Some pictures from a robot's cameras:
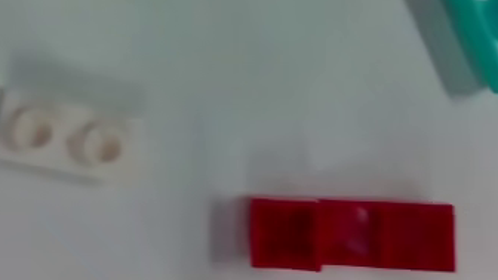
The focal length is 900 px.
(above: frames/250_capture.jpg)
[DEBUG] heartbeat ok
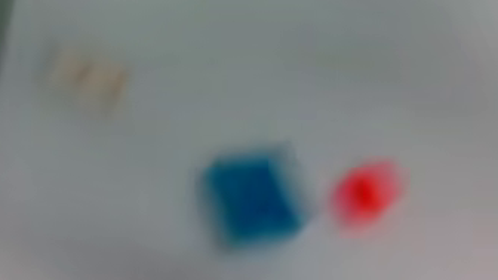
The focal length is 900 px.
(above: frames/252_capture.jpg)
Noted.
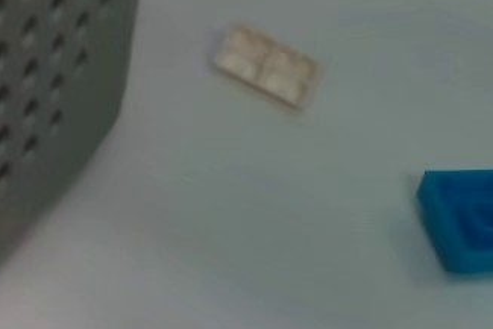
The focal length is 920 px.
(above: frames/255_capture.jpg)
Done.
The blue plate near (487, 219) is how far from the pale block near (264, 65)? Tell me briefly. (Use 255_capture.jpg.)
8.6cm
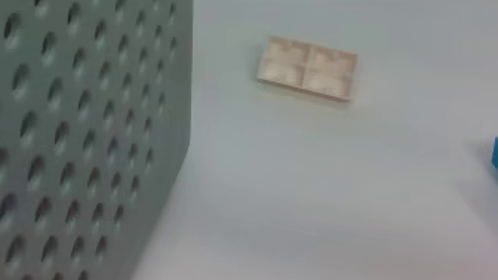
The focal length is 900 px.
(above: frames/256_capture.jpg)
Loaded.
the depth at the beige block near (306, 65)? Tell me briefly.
Around 30.3cm.
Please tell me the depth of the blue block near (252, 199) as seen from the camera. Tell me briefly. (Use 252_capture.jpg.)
Depth: 35.3cm.
